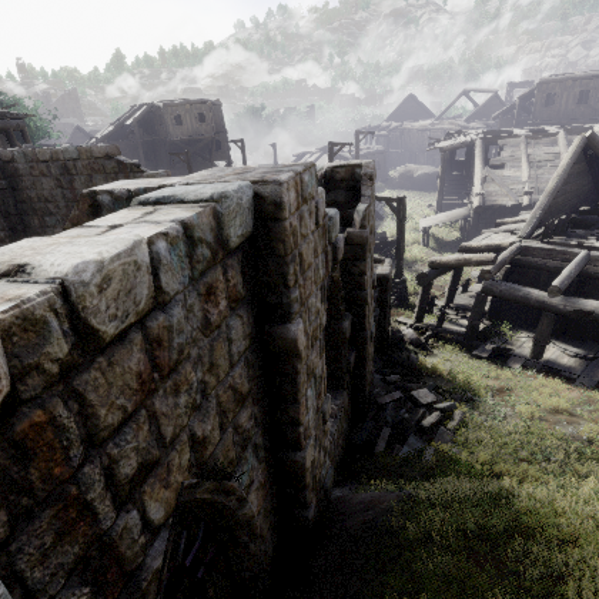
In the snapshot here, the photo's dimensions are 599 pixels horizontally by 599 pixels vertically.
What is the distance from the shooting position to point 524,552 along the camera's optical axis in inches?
178

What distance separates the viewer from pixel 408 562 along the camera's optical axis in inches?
183

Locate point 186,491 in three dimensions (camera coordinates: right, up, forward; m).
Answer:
(-0.87, -1.47, 3.32)

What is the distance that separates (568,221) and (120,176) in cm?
1656

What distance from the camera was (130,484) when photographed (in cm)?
260

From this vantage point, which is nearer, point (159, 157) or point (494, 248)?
point (494, 248)

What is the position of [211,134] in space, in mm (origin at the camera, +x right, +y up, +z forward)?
(-8591, 15679, 46252)

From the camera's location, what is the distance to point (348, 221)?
10.2 m

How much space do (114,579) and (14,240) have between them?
19186 millimetres

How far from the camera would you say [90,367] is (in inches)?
89.9

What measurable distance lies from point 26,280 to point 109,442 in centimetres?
95

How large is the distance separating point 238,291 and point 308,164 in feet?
5.77

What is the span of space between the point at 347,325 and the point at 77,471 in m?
7.43

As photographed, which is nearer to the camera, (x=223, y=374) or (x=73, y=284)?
(x=73, y=284)

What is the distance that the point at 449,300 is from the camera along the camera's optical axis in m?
20.1

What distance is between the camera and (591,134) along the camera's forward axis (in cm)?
1890

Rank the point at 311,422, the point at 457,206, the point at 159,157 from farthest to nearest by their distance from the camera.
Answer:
the point at 159,157 > the point at 457,206 > the point at 311,422

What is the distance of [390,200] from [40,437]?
63.9ft

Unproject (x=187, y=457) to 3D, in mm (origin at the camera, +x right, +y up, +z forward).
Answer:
(-832, -1174, 3243)

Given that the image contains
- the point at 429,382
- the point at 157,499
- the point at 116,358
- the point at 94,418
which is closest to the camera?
the point at 94,418

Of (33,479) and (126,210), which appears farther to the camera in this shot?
(126,210)

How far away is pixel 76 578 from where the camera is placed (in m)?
2.17

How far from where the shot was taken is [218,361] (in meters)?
3.72
